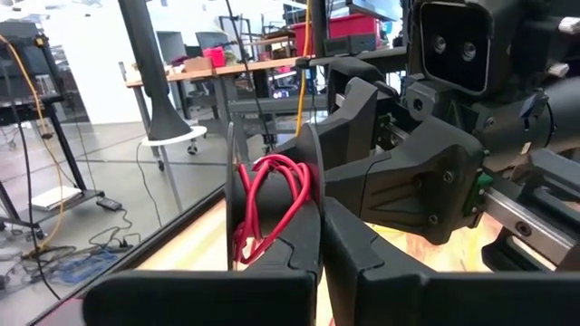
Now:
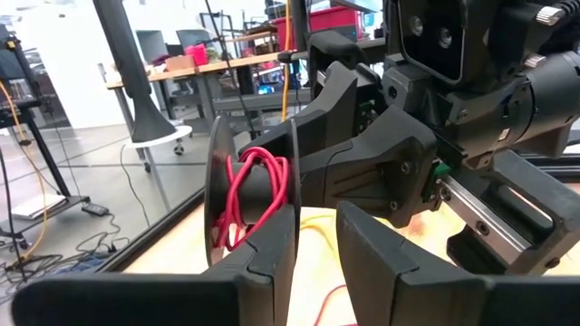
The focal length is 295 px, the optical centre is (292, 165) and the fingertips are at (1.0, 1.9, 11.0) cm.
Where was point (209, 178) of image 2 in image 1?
[229, 187]
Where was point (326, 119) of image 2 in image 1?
[349, 128]
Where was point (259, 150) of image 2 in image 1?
[278, 158]
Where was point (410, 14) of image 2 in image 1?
[432, 33]
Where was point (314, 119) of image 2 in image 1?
[335, 126]
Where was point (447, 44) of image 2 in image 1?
[470, 58]
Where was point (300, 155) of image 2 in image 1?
[325, 163]
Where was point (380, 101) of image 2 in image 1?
[399, 114]
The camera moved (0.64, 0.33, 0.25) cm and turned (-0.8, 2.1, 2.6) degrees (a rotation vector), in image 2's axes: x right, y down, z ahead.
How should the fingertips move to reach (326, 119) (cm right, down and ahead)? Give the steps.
Match in image 1: (349, 128)
Lens distortion: small
Without the rotation = (349, 128) rotated by (0.8, -2.1, -2.6) degrees = (336, 122)
Shift in x = 336 - 326 = 10 px
Pixels from centre = 336 - 292 = 44 px
Depth = (focal length * move right - pixels from centre * move ahead) / shift = (295 * 0.64 - 44 * 0.25) / 10 = (188.8 - 11) / 10 = 177.8 / 10 = 17.8 cm
Right of the camera = (x - centre x) * depth / focal length = (326 - 292) * 17.8 / 295 = 2.1 cm
Down from the camera = (y - centre y) * depth / focal length = (119 - 165) * 17.8 / 295 = -2.8 cm
Offset = (right, down, depth) - fingertips = (2.1, -2.8, 17.8) - (1.0, 1.9, 11.0) = (1.1, -4.7, 6.8) cm
Would the fingertips close on that exact spot? no
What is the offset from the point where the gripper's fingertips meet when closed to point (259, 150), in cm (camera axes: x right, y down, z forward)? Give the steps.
Match in image 1: (278, 158)
Lens distortion: small
Without the rotation = (278, 158) rotated by (0.8, -2.1, -2.6) degrees = (267, 155)
Shift in x = 267 - 259 = 8 px, too small to triangulate
Estimated depth: about 14.5 cm
Right of the camera = (x - centre x) * depth / focal length = (259 - 292) * 14.5 / 295 = -1.6 cm
Down from the camera = (y - centre y) * depth / focal length = (150 - 165) * 14.5 / 295 = -0.7 cm
Offset = (right, down, depth) - fingertips = (-1.6, -0.7, 14.5) - (1.0, 1.9, 11.0) = (-2.6, -2.6, 3.5) cm
Would the fingertips close on that exact spot? no
